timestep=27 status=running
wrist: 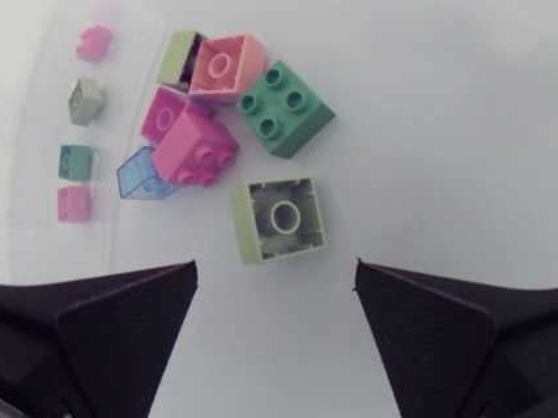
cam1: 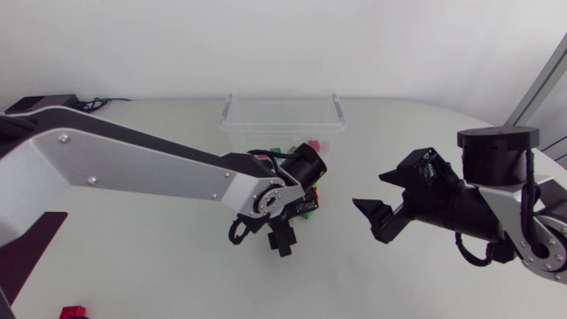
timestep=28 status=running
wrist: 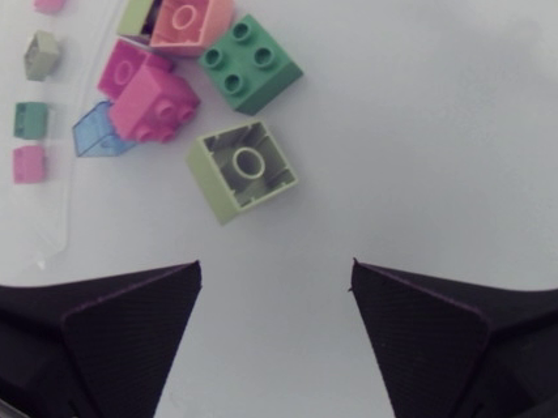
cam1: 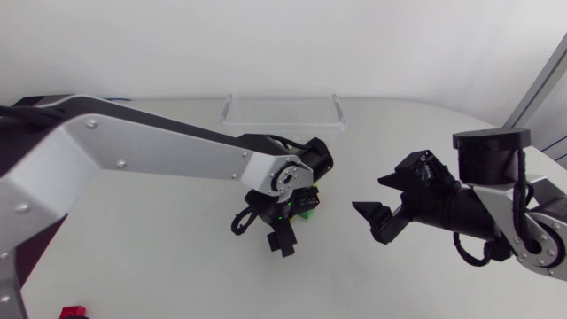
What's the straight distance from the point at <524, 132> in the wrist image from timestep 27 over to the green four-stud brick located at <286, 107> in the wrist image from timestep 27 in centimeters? 10.4 centimetres
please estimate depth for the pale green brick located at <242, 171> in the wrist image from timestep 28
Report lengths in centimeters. 11.7 centimetres
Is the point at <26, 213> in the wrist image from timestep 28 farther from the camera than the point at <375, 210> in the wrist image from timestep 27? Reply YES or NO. YES
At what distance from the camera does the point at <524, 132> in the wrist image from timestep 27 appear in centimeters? 9.0 centimetres
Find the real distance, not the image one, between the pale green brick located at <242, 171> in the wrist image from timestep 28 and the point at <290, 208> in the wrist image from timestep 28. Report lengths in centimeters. 2.9 centimetres
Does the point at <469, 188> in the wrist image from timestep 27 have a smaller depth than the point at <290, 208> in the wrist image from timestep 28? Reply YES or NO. YES
